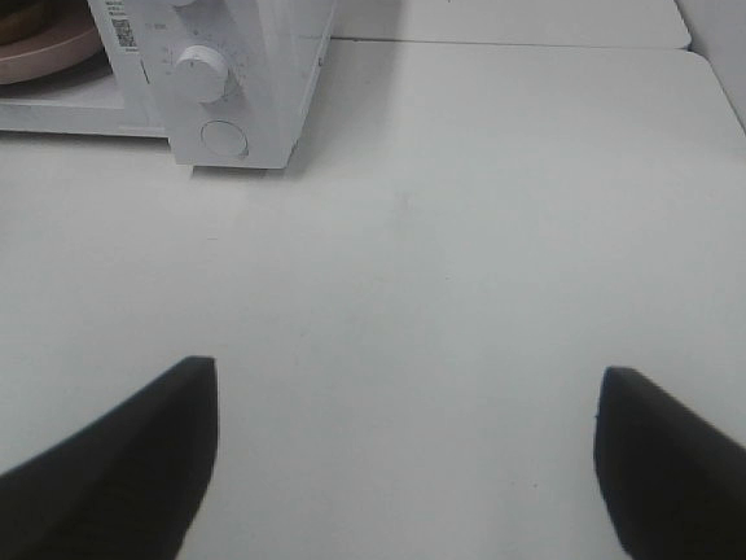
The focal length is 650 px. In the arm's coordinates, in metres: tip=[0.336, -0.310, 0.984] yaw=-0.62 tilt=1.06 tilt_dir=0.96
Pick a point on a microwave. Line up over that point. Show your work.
Microwave: pixel (194, 48)
Going straight down, the gripper lands: below the picture
Error right in the picture ~ -0.147 m
Error up in the picture ~ 0.339 m
Picture right, in the arm's axes = (cos(yaw), sin(yaw)) = (cos(-0.62), sin(-0.62)) = (0.814, -0.581)
Picture up, in the arm's axes = (-sin(yaw), cos(yaw)) = (0.581, 0.814)
Move = error right * picture right + error up * picture up = -0.147 * (0.814, -0.581) + 0.339 * (0.581, 0.814) = (0.077, 0.361) m
New position = tip + move = (0.336, -0.310) + (0.077, 0.361) = (0.413, 0.051) m
Distance to move = sqrt(0.077**2 + 0.361**2) = 0.369 m
Lined up already (within 0.02 m)? 0.369 >= 0.02, so no
